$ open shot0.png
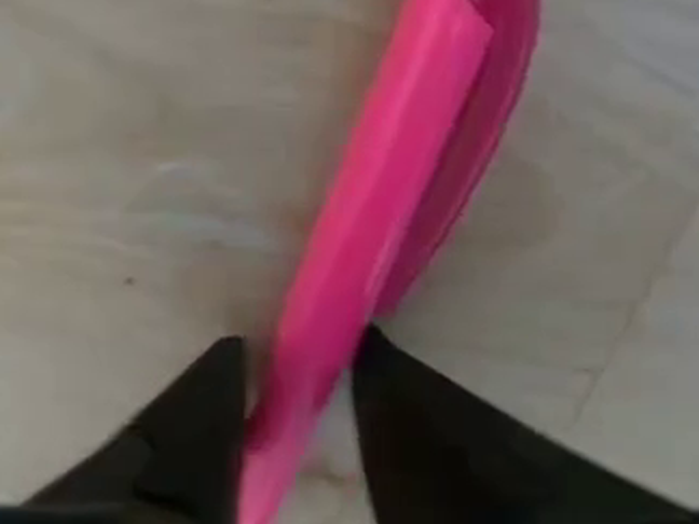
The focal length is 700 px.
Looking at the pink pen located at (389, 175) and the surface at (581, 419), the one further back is the surface at (581, 419).
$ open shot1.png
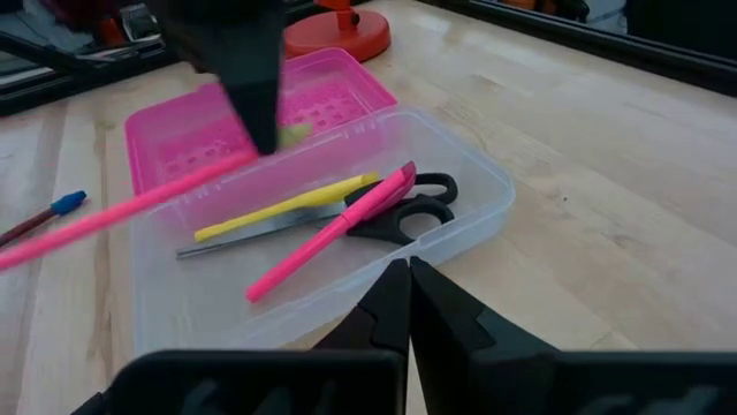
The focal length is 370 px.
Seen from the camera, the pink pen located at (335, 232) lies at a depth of 23.3cm.
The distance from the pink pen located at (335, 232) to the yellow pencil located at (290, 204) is 5.0cm.
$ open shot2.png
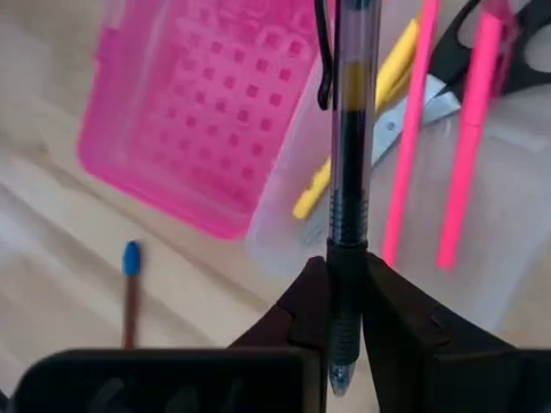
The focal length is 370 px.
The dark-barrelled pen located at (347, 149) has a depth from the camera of 8.5cm.
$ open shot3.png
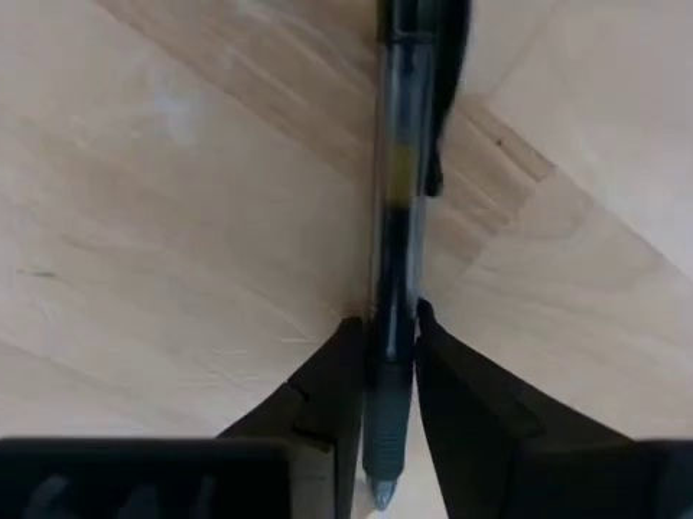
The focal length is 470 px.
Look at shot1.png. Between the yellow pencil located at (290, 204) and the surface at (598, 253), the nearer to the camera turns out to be the surface at (598, 253).
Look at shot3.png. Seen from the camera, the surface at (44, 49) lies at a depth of 7.8cm.
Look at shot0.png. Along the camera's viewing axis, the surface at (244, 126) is 9.3cm out.
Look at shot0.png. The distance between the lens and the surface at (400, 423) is 8.6cm.
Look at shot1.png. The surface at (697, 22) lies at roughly 171.4cm from the camera.
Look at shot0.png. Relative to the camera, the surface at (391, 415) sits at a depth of 8.8cm.
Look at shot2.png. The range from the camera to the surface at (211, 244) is 26.1cm.
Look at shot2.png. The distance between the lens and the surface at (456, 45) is 17.4cm.
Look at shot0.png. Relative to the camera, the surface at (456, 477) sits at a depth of 7.2cm.
